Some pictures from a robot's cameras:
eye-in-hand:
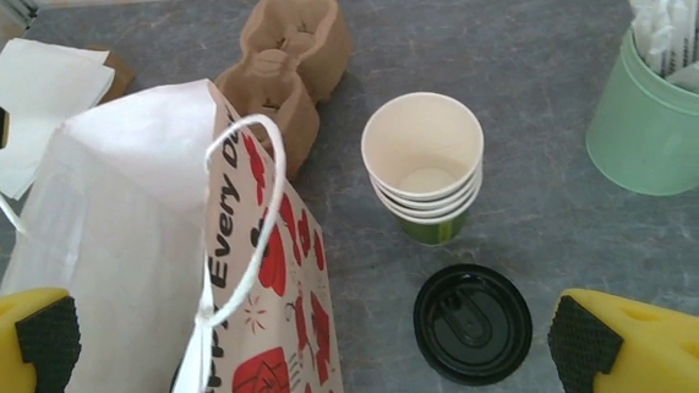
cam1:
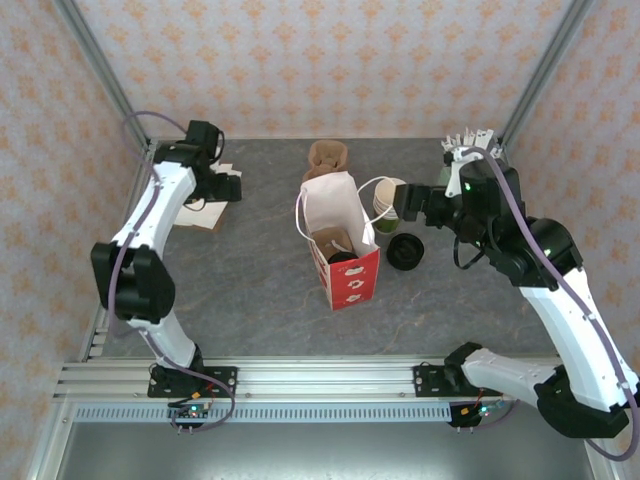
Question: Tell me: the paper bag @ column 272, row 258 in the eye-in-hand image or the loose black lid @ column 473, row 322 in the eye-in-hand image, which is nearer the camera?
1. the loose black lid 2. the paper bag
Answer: 2

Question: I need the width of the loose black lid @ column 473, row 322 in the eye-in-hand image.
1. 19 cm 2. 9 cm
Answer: 2

